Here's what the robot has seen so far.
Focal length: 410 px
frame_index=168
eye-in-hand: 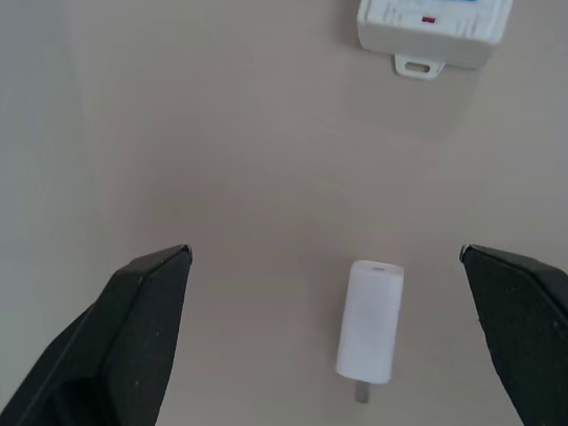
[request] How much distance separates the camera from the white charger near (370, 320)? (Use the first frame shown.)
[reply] About 17.4 centimetres.
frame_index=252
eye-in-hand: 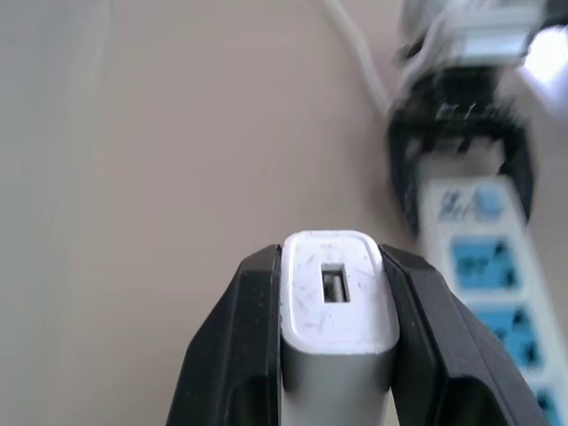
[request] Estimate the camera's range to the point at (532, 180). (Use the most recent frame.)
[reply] About 26.0 centimetres.
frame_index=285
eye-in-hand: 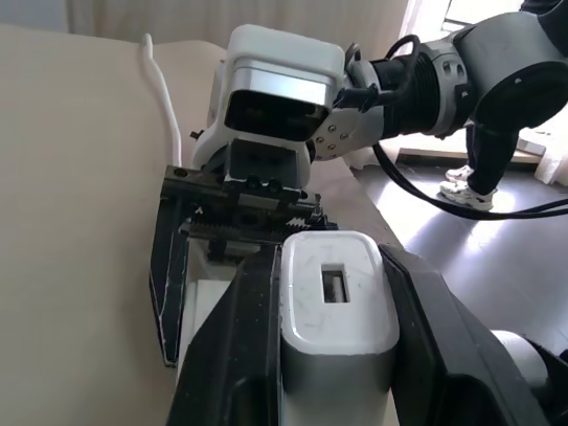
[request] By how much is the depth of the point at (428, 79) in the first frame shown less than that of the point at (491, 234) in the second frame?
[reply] 4.0 centimetres.
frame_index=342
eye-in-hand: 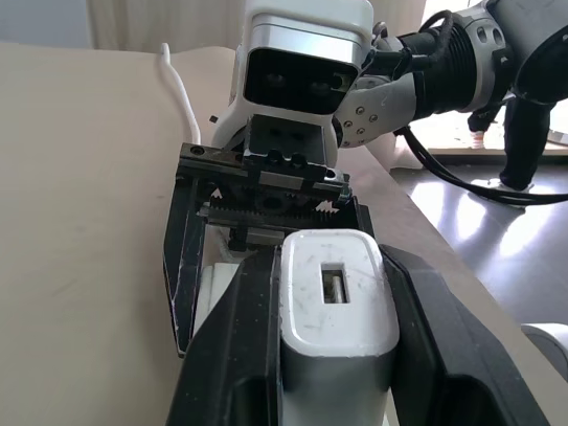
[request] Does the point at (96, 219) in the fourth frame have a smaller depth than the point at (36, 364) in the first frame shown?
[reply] No.
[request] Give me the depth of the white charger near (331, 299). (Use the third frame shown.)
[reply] About 8.6 centimetres.
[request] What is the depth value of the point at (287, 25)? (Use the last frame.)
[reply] About 14.5 centimetres.
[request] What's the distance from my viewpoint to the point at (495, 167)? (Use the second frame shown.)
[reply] About 29.6 centimetres.
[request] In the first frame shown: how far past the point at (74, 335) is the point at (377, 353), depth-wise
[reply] About 10.7 centimetres.
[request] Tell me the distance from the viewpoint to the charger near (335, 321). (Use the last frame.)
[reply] About 7.7 centimetres.
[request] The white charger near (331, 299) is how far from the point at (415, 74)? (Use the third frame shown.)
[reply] About 25.6 centimetres.
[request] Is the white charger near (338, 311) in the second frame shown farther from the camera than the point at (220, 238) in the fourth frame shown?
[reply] No.
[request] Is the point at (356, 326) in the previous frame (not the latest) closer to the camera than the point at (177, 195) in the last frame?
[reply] Yes.
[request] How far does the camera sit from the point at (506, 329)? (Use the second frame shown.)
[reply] About 20.8 centimetres.
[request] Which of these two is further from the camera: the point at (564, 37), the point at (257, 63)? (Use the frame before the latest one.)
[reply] The point at (564, 37).
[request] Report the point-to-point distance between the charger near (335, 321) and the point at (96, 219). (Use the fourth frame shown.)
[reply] About 21.4 centimetres.
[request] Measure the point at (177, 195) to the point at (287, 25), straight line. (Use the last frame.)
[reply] About 7.9 centimetres.
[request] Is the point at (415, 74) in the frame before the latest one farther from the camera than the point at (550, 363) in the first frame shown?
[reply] Yes.
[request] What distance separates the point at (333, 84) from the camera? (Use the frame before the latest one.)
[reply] About 17.2 centimetres.
